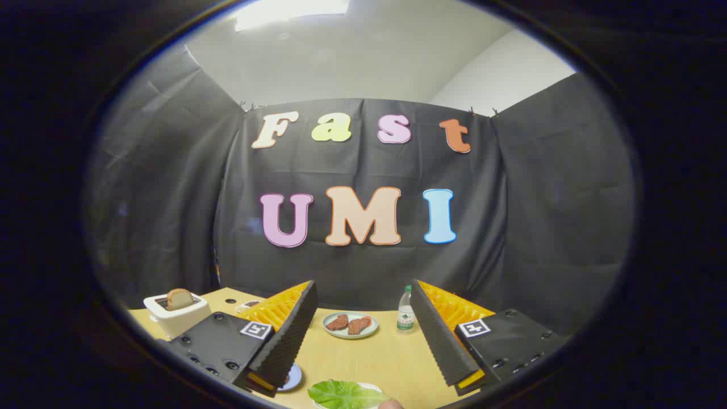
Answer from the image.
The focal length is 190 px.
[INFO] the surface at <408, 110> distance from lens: 97 centimetres
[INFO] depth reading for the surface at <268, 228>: 87 centimetres
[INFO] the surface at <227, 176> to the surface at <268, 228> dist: 48 centimetres
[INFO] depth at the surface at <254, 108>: 99 centimetres
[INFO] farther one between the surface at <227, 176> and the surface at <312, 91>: the surface at <312, 91>
